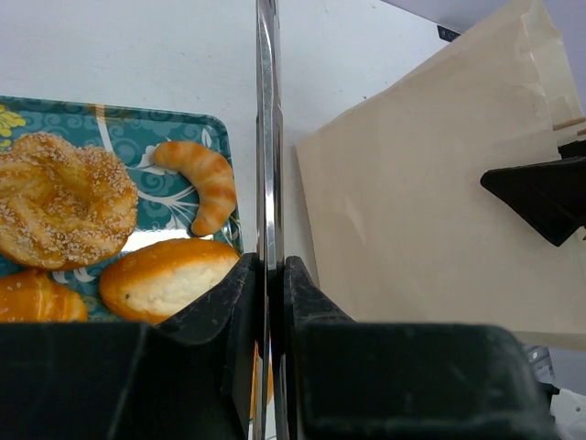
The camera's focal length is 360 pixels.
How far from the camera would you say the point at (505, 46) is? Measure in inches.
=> 12.1 inches
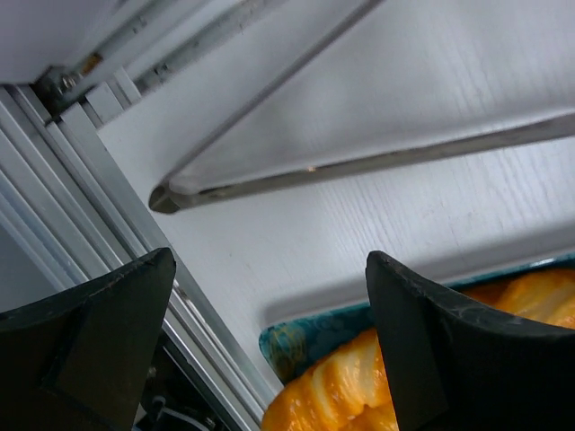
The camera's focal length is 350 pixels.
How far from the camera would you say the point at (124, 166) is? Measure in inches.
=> 9.2 inches
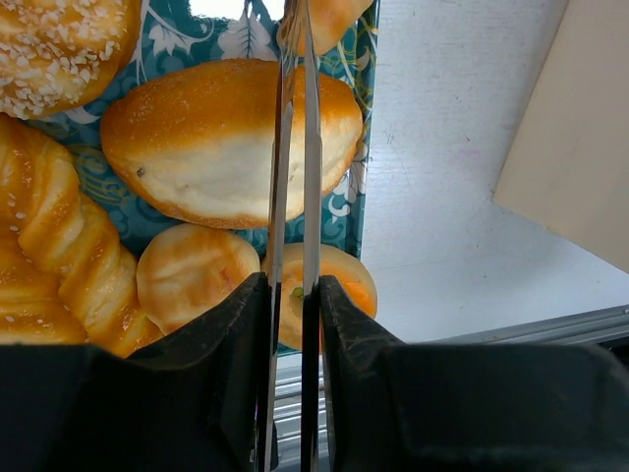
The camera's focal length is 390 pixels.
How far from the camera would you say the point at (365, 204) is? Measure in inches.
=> 11.0 inches
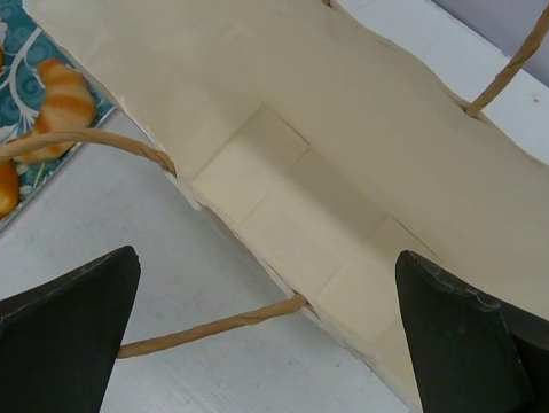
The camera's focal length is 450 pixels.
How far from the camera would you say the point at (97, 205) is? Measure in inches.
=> 19.0 inches
